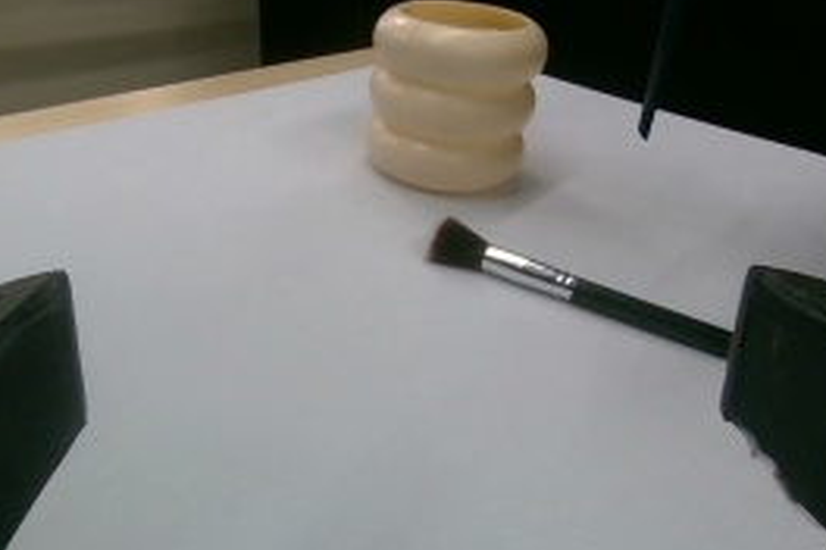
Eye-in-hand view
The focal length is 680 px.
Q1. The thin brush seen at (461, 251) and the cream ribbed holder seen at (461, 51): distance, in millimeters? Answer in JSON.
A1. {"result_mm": 111}

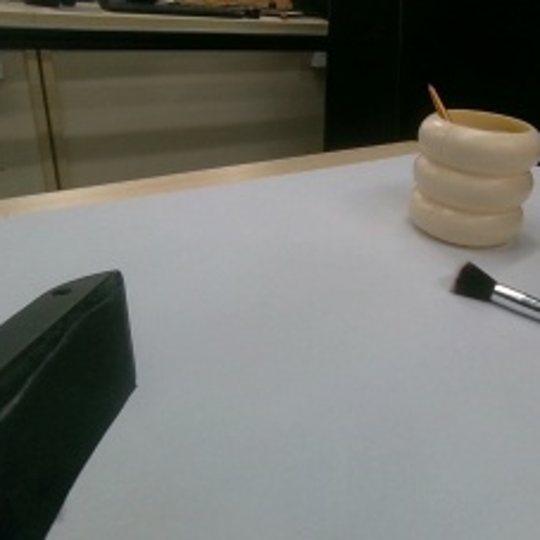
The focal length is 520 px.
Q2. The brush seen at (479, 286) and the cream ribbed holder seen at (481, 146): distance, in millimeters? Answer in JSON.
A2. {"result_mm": 111}

